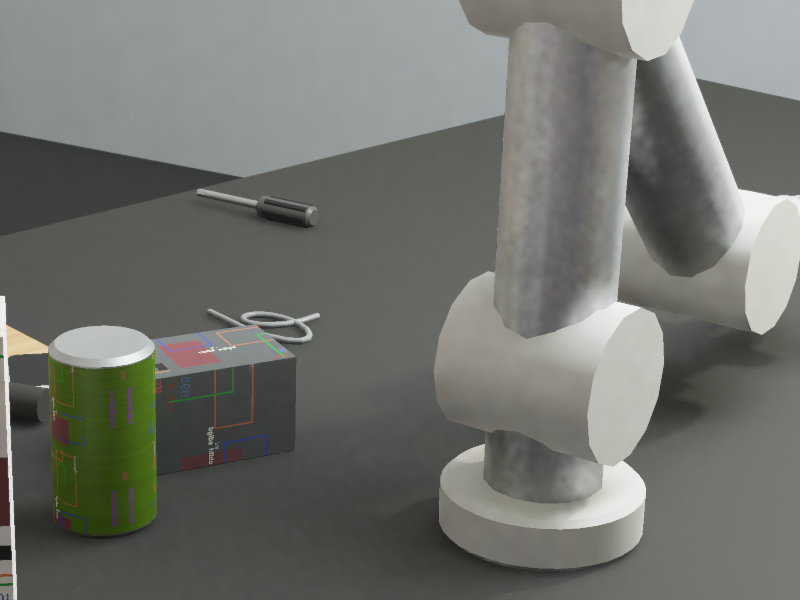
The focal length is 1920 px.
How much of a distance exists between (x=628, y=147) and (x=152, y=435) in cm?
34.7

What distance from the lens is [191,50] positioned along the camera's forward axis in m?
4.189

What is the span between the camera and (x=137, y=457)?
3.939 feet

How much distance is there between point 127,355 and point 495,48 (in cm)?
272.6

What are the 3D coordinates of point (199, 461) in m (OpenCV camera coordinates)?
(-0.137, 0.110, 1.315)

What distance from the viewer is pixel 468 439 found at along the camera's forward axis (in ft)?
4.518

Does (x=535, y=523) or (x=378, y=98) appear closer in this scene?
(x=535, y=523)

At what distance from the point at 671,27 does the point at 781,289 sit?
0.354 m

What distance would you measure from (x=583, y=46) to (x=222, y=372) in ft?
1.168

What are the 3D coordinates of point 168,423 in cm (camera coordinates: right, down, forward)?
(-15.6, 8.3, 129.4)

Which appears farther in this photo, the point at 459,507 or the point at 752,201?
the point at 752,201

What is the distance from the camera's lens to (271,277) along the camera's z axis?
1.699m

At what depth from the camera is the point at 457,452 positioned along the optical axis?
4.445ft

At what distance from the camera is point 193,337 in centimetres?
135.2

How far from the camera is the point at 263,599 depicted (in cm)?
114.5

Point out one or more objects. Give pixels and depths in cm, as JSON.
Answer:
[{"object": "can", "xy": [103, 431], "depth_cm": 118.4}, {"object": "box", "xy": [222, 398], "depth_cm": 130.8}]

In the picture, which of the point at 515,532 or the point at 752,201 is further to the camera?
the point at 752,201

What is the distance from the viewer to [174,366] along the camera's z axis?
129.9 centimetres
